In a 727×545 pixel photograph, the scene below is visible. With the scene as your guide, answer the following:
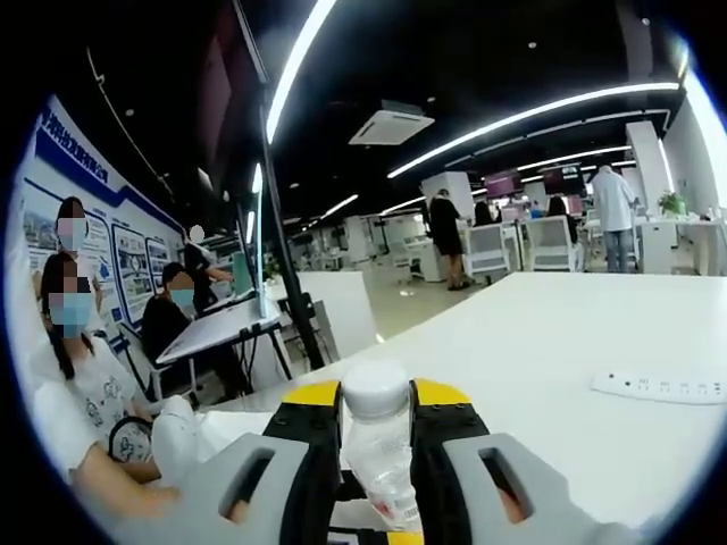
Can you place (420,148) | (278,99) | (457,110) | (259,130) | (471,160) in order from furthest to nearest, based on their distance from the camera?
(471,160)
(420,148)
(457,110)
(278,99)
(259,130)

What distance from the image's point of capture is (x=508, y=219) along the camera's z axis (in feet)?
9.483

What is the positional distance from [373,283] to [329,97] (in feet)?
11.672

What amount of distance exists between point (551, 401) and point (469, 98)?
3.693 metres

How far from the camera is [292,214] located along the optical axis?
468.9cm

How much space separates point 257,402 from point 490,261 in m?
2.568

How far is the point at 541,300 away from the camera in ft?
1.731

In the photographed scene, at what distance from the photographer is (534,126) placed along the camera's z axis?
10.325 feet

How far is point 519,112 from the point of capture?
2.539 meters

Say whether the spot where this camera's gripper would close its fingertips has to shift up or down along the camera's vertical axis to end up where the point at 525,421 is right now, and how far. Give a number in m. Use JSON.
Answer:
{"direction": "down", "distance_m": 0.114}

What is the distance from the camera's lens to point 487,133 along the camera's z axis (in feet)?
11.899

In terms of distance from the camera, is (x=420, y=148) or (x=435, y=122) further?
(x=420, y=148)

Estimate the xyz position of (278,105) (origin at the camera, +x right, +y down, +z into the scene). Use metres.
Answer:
(-0.887, -1.643, 1.710)

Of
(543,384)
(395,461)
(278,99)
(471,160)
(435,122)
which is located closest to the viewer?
(395,461)

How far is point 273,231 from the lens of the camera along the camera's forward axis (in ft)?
1.712

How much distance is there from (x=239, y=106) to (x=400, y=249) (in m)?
4.682

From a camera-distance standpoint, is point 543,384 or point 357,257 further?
point 357,257

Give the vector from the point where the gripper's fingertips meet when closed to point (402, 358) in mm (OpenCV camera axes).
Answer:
(48, 103, 333)

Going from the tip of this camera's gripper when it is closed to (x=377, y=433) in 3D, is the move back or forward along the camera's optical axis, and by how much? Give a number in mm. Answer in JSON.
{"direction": "back", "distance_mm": 33}

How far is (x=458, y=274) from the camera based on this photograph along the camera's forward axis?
11.277 ft

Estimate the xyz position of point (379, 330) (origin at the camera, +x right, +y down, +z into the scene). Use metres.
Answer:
(0.081, 0.587, 2.663)

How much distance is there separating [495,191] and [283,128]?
309.2 centimetres

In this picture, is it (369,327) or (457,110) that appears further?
(457,110)

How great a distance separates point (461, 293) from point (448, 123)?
277.9 centimetres

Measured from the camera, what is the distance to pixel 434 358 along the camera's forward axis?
428 millimetres

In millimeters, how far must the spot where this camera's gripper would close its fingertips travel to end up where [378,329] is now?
2627

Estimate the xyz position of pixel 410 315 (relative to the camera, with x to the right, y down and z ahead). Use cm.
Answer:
(46.8, 44.9, 293.1)
